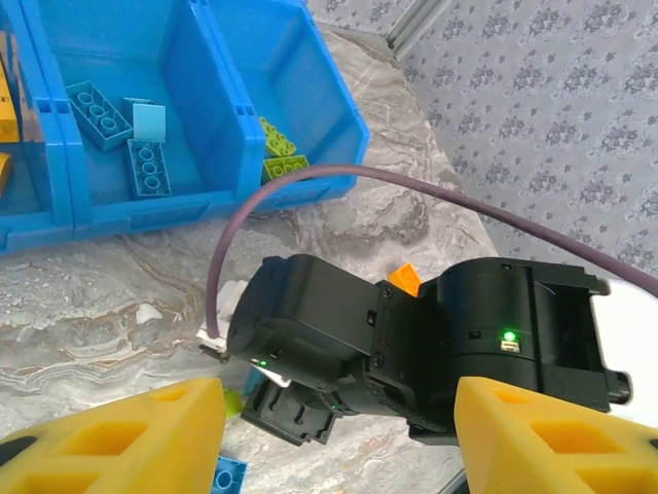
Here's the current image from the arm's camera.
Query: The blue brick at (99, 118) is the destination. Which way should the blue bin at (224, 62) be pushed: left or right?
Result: left
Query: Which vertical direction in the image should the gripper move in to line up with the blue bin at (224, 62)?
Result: up
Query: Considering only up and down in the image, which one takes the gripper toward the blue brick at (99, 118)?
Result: up
